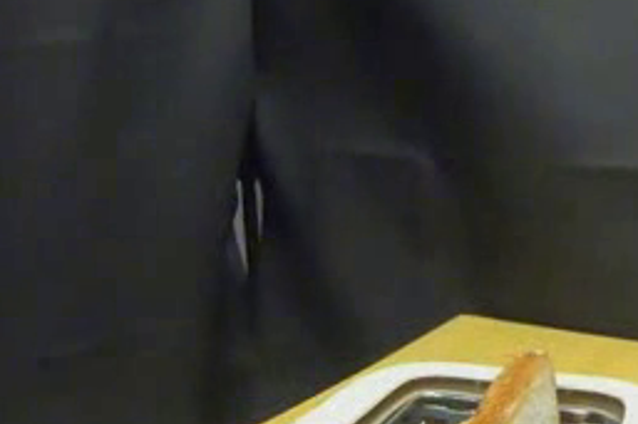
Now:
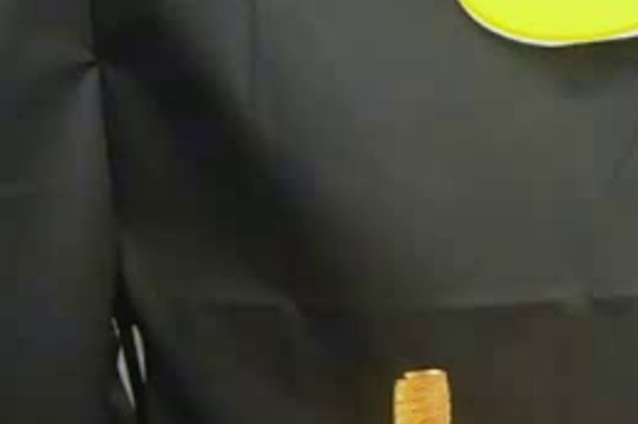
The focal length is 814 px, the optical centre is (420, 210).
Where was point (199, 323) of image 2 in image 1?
[330, 174]
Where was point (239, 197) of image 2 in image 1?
[386, 56]
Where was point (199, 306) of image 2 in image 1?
[332, 156]
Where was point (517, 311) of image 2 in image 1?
out of view
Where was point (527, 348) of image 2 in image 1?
out of view
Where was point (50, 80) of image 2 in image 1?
out of view
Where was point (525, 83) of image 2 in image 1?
out of view
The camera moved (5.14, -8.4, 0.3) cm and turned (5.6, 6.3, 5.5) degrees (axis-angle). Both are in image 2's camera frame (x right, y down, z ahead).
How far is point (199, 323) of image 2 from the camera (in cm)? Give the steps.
In image 1: (330, 174)
Lens distortion: too large to triangulate
Depth ≈ 95.7 cm
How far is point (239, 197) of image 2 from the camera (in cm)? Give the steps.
In image 1: (386, 56)
Lens distortion: too large to triangulate
Depth ≈ 91.4 cm
